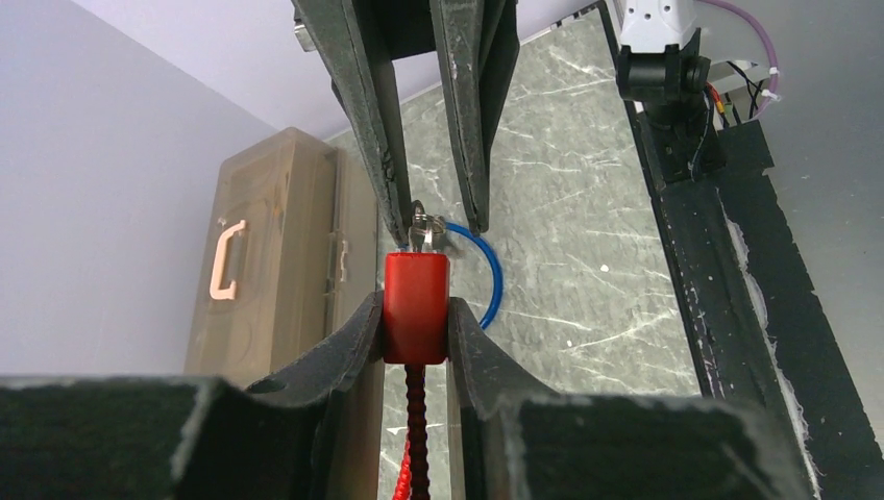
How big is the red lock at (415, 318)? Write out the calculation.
True size ≈ 3.0 cm
Edge pixels: (415, 253), (415, 364)
Size in the image = 364 - 253 = 111 px
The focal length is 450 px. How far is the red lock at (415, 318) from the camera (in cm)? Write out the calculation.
Distance from the camera = focal length * true size / size in the image = 450 * 3.0 / 111 = 12.2 cm
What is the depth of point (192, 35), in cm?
77.4
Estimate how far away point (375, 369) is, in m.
0.113
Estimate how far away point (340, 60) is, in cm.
11.1
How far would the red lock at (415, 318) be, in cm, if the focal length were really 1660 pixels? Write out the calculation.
Distance from the camera = focal length * true size / size in the image = 1660 * 3.0 / 111 = 44.9 cm
